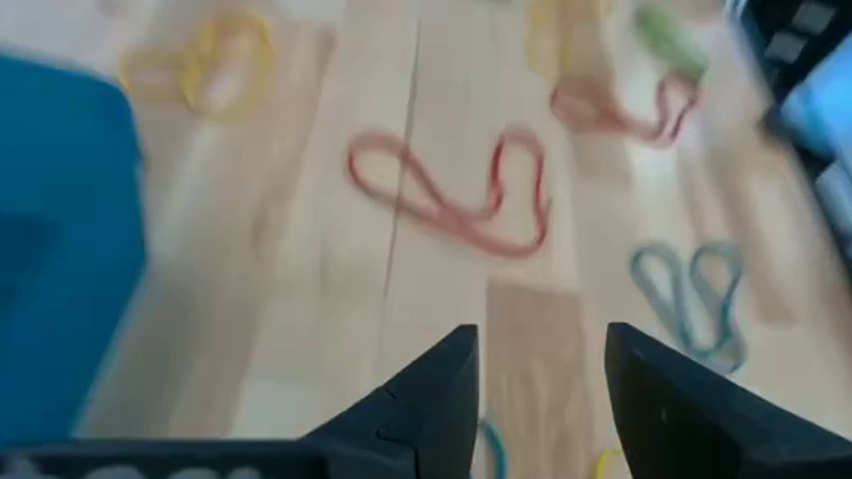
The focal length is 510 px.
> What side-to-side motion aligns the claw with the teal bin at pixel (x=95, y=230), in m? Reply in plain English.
The arm's lateral step to align the jaws with the teal bin is 0.121 meters left.
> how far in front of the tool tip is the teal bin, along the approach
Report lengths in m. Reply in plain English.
In the gripper's forward direction, the gap from the tips to the teal bin measures 0.036 meters.
